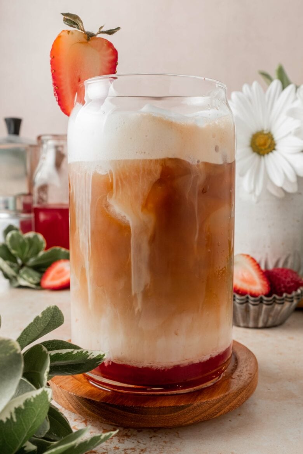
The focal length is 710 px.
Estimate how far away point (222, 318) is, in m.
0.33
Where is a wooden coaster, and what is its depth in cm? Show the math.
Location: (162, 406)
Edge pixels: (62, 406), (255, 387)
Apparent size = sqrt((255 - 62)**2 + (406 - 387)**2) = 194 px
True size ~ 8.4 cm
Depth = focal length * true size / apparent size = 710 * 8.4 / 194 = 30.7 cm
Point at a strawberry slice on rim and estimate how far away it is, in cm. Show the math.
Location: (78, 59)
Edge pixels: (59, 106), (101, 26)
Apparent size = sqrt((101 - 59)**2 + (106 - 26)**2) = 90 px
True size ~ 4.2 cm
Depth = focal length * true size / apparent size = 710 * 4.2 / 90 = 33.1 cm
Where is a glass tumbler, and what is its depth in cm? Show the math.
Location: (152, 230)
Edge pixels: (147, 74), (156, 392)
Apparent size = sqrt((156 - 147)**2 + (392 - 74)**2) = 318 px
True size ~ 14.0 cm
Depth = focal length * true size / apparent size = 710 * 14.0 / 318 = 31.3 cm
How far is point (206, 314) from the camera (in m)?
0.32
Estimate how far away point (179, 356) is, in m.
0.31
